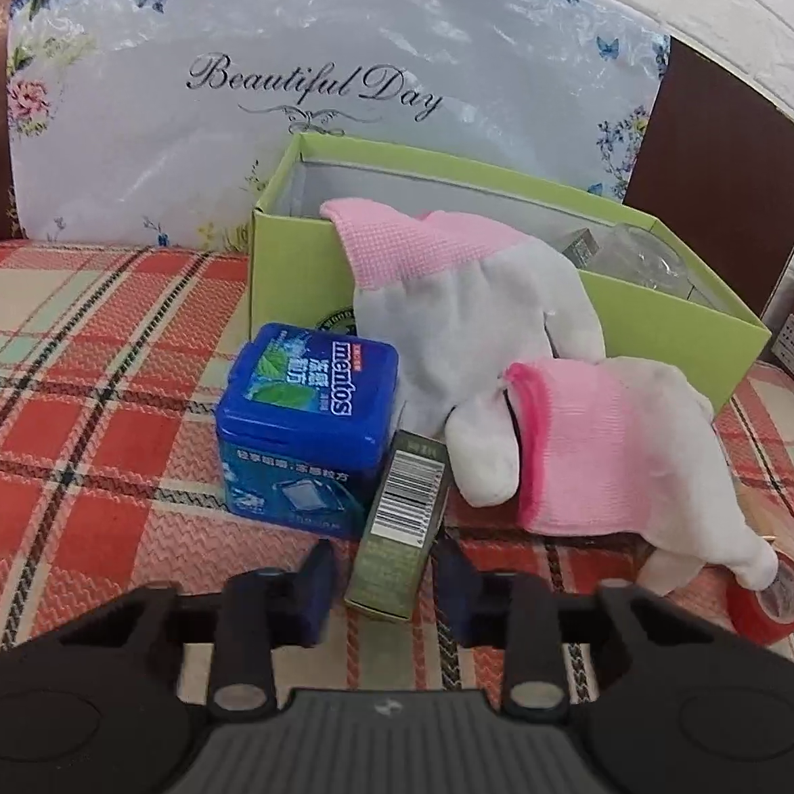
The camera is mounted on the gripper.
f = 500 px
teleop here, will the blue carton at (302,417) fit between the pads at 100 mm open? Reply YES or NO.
YES
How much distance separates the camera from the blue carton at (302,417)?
about 0.15 m
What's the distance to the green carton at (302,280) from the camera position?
about 0.19 m
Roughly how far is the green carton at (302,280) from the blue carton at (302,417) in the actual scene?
about 0.07 m
